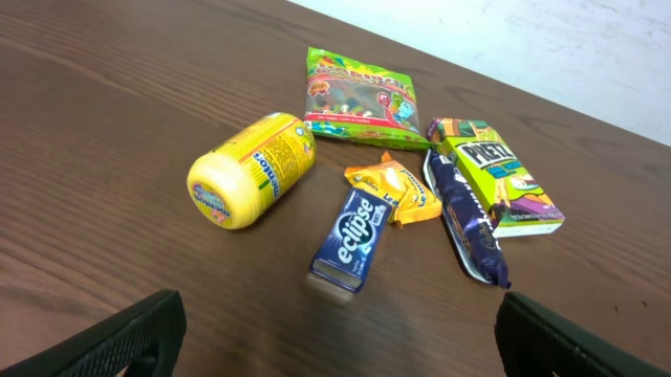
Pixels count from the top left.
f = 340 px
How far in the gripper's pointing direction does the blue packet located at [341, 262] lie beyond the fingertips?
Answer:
4.6 in
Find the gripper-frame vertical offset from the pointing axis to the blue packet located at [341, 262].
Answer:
down: 3.0 in
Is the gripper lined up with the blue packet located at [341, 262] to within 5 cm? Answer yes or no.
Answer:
no
